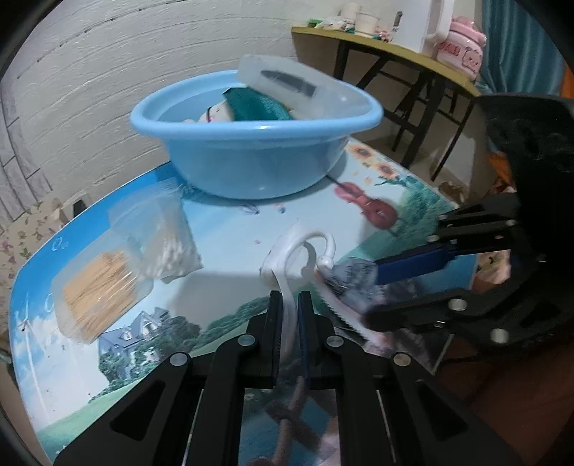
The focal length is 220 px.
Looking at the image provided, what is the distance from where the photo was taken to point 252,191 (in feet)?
0.60

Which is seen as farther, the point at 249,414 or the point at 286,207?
the point at 286,207

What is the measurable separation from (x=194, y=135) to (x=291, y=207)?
0.389 ft

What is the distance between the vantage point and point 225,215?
195 mm

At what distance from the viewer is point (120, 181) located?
0.54 m

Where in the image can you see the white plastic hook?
[287, 265]

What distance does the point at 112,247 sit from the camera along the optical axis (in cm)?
14.3

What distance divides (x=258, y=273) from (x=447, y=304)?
12.7cm

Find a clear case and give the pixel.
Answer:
(298, 90)

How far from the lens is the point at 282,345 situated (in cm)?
11.7

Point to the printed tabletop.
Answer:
(222,229)

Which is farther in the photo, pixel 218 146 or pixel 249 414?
pixel 218 146

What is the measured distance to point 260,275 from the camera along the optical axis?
0.526 ft

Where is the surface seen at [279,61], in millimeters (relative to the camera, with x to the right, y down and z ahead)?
(-7, -158, 148)

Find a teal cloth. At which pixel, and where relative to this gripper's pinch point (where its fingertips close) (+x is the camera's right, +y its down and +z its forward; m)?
(258, 104), offset (-0.022, -0.141, 0.017)

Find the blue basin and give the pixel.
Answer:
(251, 143)

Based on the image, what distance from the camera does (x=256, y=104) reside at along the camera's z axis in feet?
0.48

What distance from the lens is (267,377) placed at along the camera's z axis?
0.07m

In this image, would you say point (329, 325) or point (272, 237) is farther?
point (272, 237)

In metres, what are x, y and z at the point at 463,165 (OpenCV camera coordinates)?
(1.288, -0.548, 1.158)

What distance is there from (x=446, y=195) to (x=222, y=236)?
1.49 meters

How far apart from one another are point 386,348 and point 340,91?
7.42 inches
